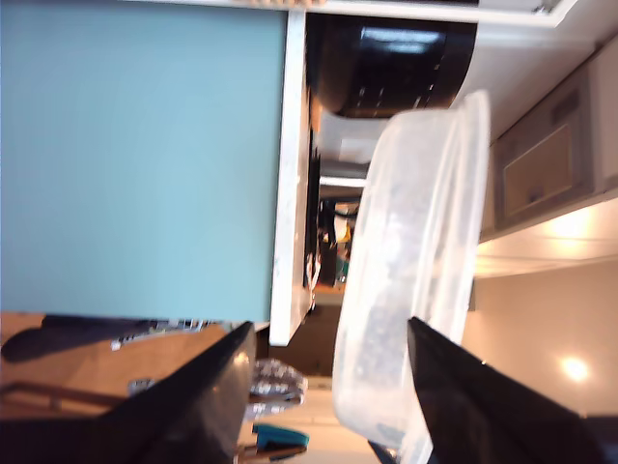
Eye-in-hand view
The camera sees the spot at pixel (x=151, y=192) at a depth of 0.521 meters.
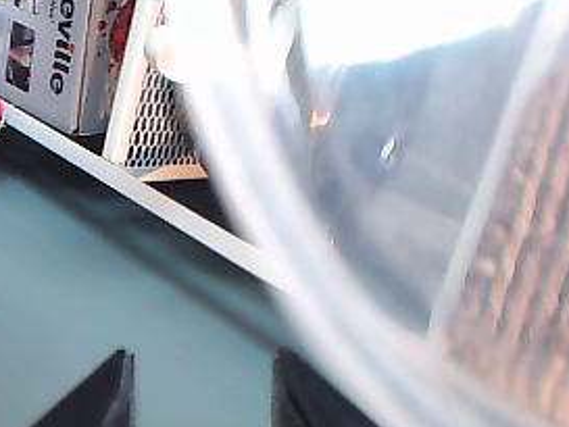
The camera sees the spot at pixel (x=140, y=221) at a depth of 0.897 meters.
